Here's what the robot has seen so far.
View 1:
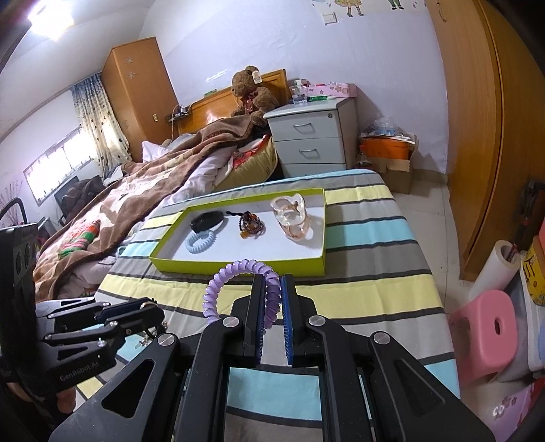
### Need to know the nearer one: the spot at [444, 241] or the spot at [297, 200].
It looks like the spot at [297, 200] is nearer.

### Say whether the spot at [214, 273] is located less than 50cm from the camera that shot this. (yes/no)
yes

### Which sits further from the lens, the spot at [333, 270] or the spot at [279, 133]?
My answer is the spot at [279, 133].

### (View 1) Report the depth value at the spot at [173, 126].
198.8cm from the camera.

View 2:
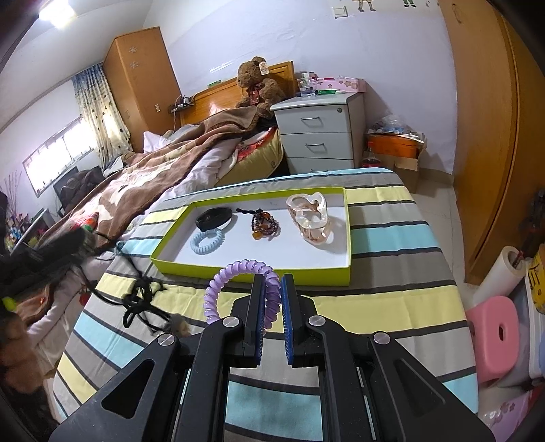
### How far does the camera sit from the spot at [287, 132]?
Estimated at 101.4cm.

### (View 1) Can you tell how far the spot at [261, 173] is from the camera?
109.4cm from the camera.

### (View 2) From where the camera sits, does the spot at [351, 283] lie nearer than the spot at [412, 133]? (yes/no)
yes

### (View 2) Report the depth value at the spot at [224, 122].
I'd say 109.1cm.

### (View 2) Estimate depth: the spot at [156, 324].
Its depth is about 22.3cm.

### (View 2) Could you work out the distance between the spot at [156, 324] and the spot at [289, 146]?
Approximately 105.0cm.

